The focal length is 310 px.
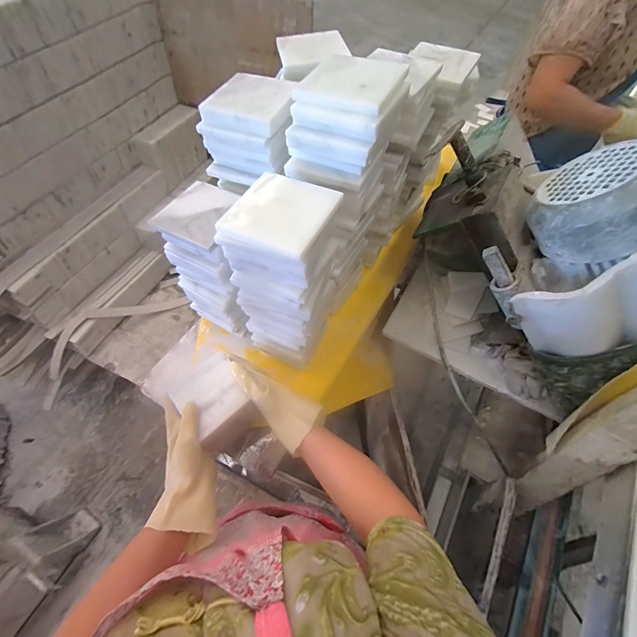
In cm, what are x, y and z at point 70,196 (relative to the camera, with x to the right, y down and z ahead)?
(-92.1, -45.3, 113.7)

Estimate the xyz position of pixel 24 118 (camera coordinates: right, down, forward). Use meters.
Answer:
(-0.905, -0.617, 0.941)

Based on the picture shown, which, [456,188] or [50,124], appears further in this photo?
[50,124]

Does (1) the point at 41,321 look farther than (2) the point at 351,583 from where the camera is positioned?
Yes

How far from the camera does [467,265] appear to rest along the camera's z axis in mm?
705

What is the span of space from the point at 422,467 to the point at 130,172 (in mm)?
1712

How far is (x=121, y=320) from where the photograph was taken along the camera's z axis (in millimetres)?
1263

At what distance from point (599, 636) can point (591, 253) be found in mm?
521

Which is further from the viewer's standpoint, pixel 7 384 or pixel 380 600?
pixel 7 384

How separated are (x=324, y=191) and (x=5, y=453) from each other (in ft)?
5.549

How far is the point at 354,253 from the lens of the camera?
1.745ft

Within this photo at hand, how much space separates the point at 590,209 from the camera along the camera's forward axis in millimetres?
356

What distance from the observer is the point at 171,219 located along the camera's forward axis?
406mm

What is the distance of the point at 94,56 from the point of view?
1046 mm

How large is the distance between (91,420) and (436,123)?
64.09 inches

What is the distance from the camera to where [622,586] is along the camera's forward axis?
43.1 cm

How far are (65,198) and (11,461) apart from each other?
3.453 feet

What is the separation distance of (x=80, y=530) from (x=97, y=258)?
1004 mm

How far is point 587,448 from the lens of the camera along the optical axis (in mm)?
516

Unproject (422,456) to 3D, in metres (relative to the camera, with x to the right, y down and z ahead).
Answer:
(0.412, 0.549, 1.215)

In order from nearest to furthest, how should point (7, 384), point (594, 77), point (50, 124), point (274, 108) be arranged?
point (274, 108)
point (594, 77)
point (50, 124)
point (7, 384)

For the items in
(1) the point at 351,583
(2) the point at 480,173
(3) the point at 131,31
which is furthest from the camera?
(3) the point at 131,31

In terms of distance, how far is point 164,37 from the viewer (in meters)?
1.228
